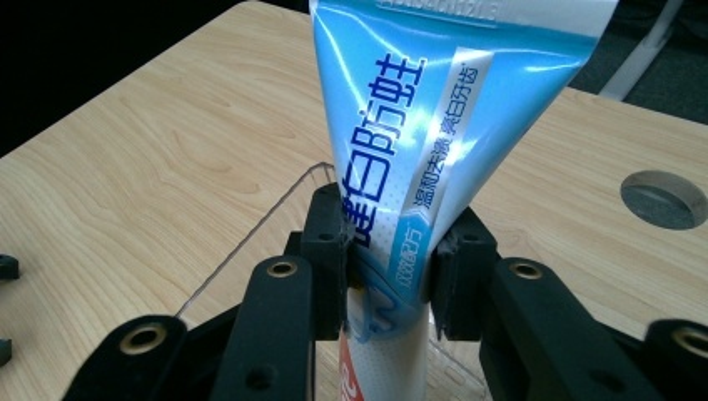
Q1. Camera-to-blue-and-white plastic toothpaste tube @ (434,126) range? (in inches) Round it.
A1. 3 inches

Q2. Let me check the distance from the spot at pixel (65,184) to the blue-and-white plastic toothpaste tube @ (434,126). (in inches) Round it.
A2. 16 inches

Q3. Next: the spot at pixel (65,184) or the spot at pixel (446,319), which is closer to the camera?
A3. The spot at pixel (446,319)

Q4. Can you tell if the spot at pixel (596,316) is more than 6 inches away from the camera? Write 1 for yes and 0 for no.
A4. 1

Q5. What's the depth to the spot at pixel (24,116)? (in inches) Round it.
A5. 20 inches

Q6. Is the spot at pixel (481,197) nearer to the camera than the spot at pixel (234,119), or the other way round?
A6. The spot at pixel (481,197)

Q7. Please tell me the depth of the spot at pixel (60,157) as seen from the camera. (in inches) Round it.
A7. 15 inches

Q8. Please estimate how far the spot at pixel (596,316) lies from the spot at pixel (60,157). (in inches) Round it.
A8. 19 inches

